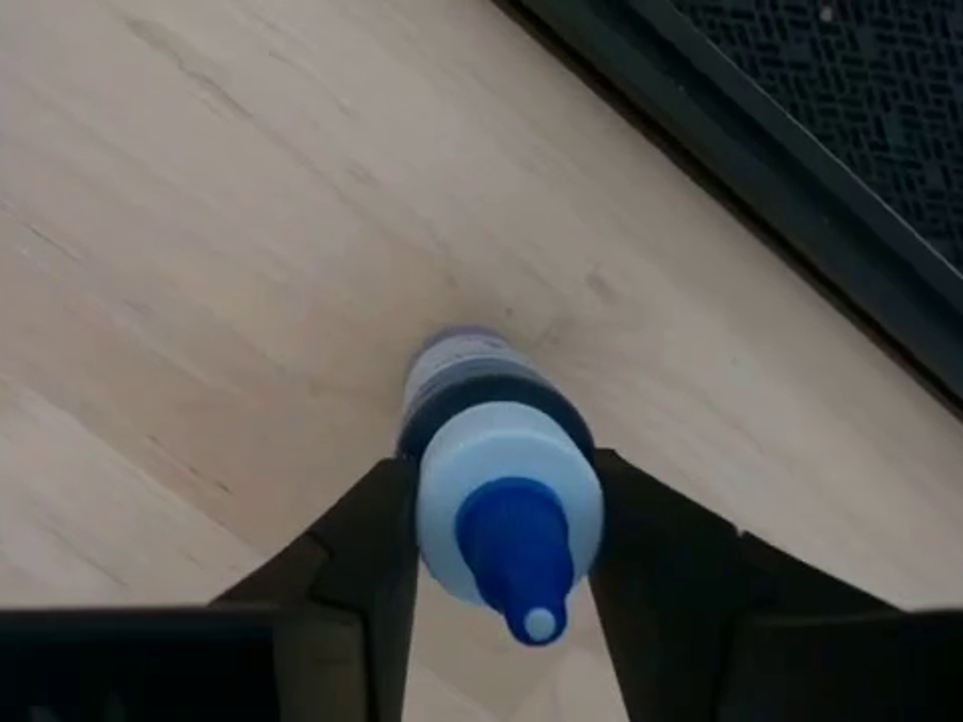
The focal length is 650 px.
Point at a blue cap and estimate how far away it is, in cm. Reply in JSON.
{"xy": [510, 522], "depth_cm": 8.6}
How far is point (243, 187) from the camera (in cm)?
18.5
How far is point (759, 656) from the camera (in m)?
0.056
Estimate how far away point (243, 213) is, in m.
0.186
